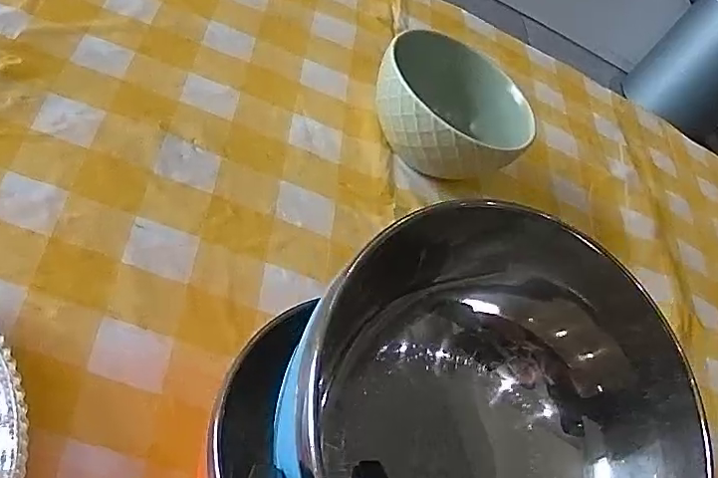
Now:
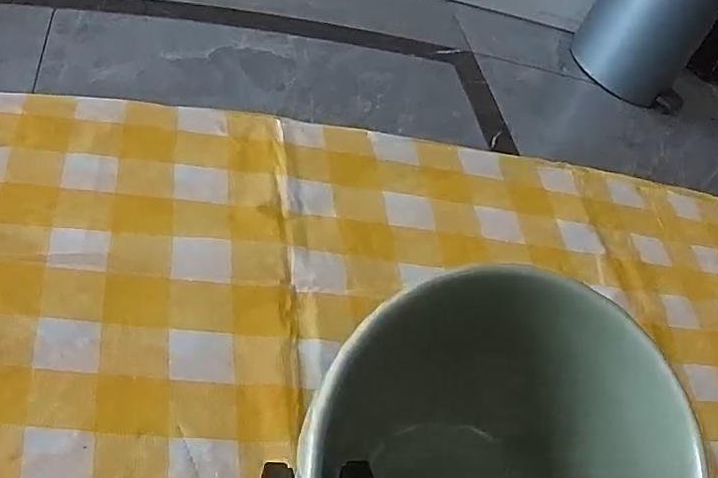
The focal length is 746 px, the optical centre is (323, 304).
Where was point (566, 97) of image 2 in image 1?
hidden
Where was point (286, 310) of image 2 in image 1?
hidden
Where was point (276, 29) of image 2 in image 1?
out of view
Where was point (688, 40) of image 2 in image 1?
out of view
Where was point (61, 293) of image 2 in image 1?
[230, 14]
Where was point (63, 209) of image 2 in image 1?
out of view
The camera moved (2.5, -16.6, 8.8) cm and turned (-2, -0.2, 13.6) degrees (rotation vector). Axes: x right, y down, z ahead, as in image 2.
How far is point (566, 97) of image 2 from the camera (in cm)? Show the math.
Same point in image 1: hidden, so can't triangulate
Estimated depth ≈ 135.6 cm
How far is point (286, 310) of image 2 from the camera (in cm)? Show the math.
Same point in image 1: hidden, so can't triangulate
Estimated depth ≈ 36.1 cm
